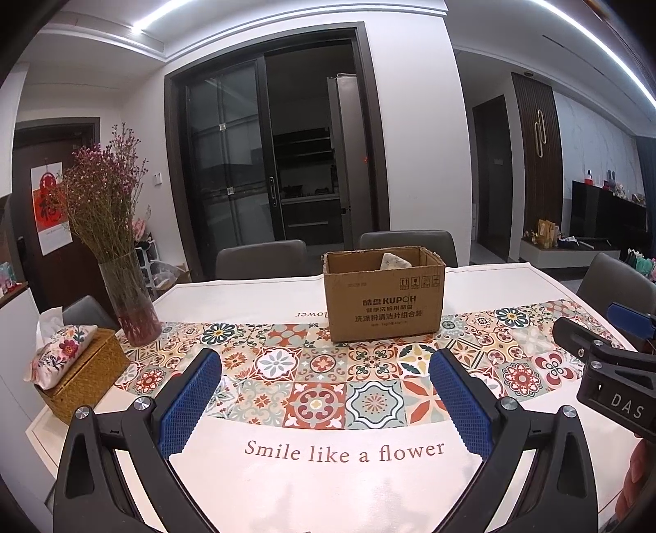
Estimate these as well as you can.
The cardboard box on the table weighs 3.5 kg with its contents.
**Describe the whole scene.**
A dining table with a patterned tile-style cloth stands in a home with white walls, and grey chairs are around it. An open carton, a tall vase of dried flowers and a woven tissue holder are on the table, while black grippers with blue pads reach in from the bottom and right. Behind the table is a dark-framed sliding glass door, with a living area off to the right.

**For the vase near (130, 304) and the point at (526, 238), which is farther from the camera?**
The point at (526, 238).

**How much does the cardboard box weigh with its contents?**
The cardboard box weighs 3.5 kg with its contents.

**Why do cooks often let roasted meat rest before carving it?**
Resting helps the meat hold on to its juices when it is cut.

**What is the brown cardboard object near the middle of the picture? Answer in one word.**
Box

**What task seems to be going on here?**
Two gripper arms with blue pads seem to be getting ready to handle the open carton on the dining table.

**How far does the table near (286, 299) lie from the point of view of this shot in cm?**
About 72 cm.

